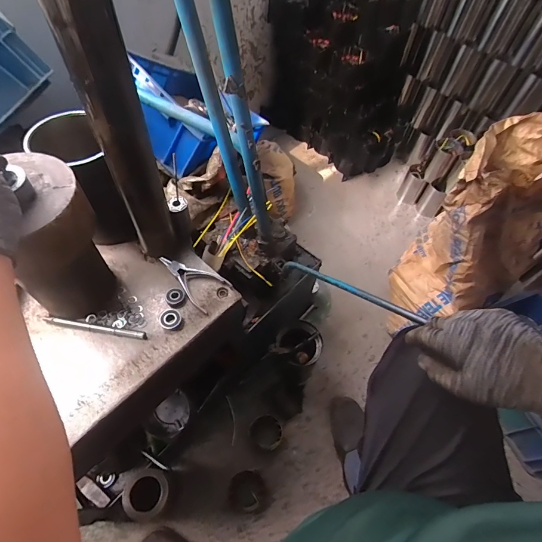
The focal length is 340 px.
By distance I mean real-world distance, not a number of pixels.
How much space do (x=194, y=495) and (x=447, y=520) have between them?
0.661 m

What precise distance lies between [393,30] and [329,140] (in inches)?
16.70

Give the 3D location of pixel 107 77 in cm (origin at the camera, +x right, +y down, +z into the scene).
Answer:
(-17.4, -20.6, 36.1)

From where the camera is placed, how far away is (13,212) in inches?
13.25

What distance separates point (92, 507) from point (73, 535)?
0.664 meters

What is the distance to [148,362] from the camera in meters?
0.518

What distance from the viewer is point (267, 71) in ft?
4.704

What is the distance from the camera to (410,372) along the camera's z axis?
0.495 meters

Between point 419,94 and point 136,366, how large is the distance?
1.442 metres

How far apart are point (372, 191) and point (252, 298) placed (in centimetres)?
84.0

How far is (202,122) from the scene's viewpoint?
665mm

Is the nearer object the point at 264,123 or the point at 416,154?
the point at 264,123

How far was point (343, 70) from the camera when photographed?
3.946 feet

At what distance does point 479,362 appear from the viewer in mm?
341

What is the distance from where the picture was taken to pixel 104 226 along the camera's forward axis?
0.618 m

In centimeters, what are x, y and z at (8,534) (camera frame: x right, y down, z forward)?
(-14.7, 14.7, 19.0)

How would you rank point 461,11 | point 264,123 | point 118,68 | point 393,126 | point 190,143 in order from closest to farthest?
point 118,68 → point 190,143 → point 264,123 → point 461,11 → point 393,126

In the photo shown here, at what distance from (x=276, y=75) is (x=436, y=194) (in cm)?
82.6

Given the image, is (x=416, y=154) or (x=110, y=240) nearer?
(x=110, y=240)

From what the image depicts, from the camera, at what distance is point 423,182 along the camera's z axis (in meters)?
1.274

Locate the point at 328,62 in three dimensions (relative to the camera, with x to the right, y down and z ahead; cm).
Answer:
(21.4, -77.4, 126.5)

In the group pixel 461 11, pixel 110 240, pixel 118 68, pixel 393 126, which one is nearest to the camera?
pixel 118 68

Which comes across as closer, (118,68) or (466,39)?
(118,68)
